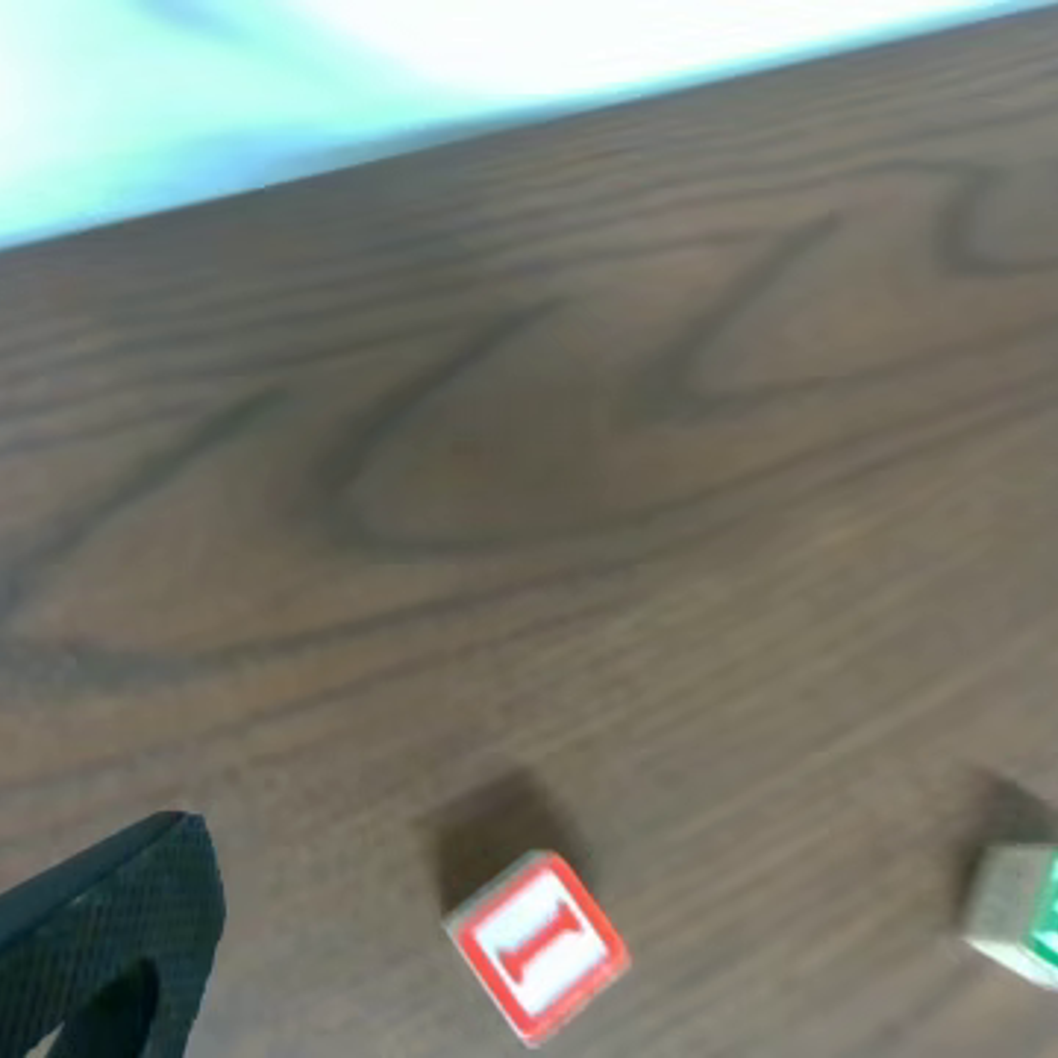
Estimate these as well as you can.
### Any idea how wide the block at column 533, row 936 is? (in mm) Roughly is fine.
30

